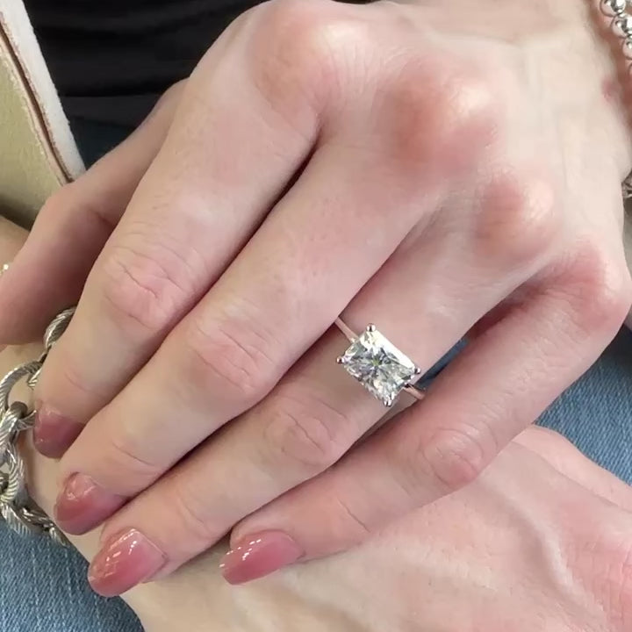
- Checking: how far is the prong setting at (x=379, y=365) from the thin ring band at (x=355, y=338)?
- 0.2 inches
